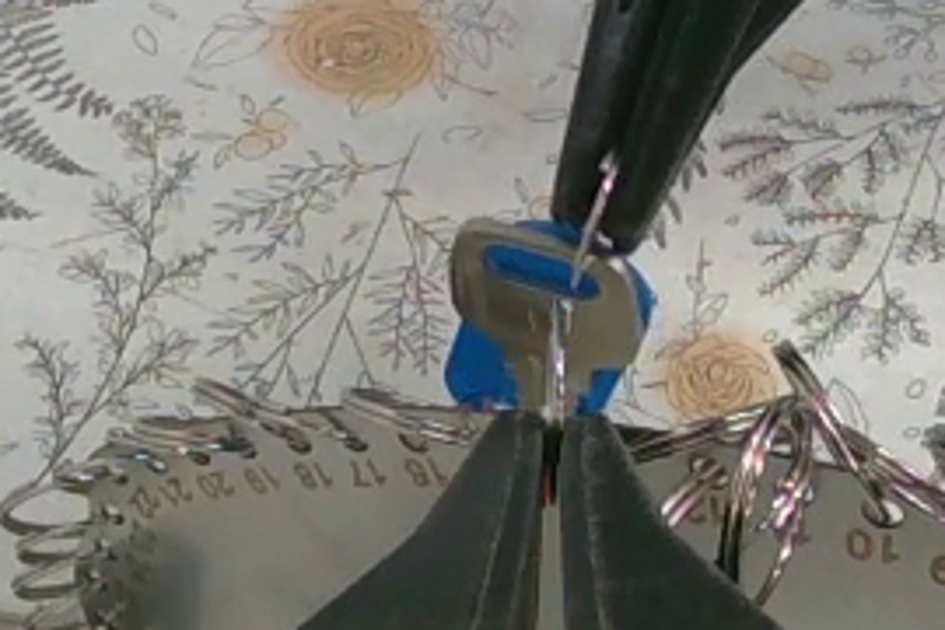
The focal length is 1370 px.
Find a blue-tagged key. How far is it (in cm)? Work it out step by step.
Position in the image: (505, 267)
Edges: (461, 313), (646, 320)
Span in the image = √((646 − 461)² + (320 − 313)²) = 185 px
Real span ≈ 2.1 cm
Distance from the camera = focal length × real span ÷ span in the image = 1370 × 2.1 ÷ 185 = 15.6 cm
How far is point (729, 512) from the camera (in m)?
0.145
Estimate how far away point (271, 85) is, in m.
0.362
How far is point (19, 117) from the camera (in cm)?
34.3
